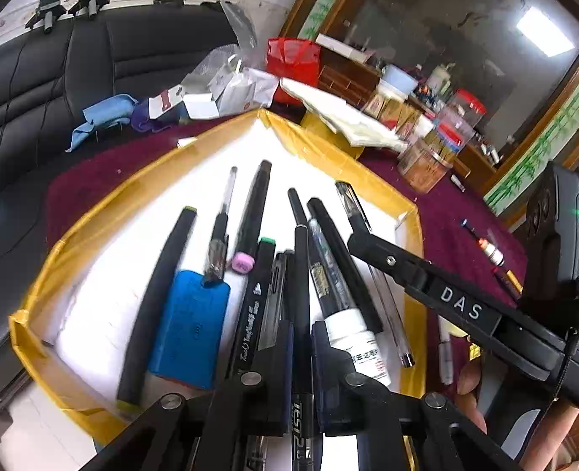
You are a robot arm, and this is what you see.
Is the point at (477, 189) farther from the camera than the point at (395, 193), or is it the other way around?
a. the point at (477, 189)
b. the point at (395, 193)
a. the point at (477, 189)
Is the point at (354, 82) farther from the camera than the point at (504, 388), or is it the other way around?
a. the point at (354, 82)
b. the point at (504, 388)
a. the point at (354, 82)
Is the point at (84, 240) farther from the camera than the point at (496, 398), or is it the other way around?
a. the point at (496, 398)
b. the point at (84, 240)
b. the point at (84, 240)
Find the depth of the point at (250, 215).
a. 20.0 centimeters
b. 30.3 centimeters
a. 20.0 centimeters
